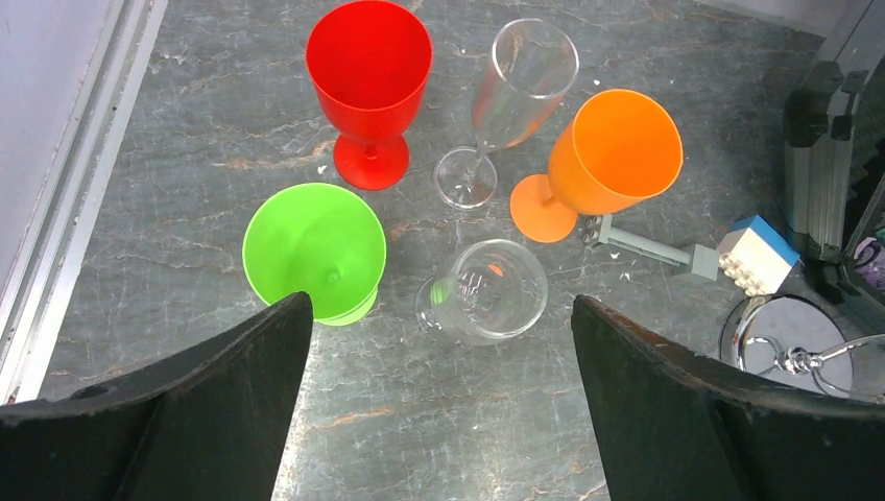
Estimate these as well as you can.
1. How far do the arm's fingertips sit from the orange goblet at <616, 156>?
Roughly 28.2 cm.
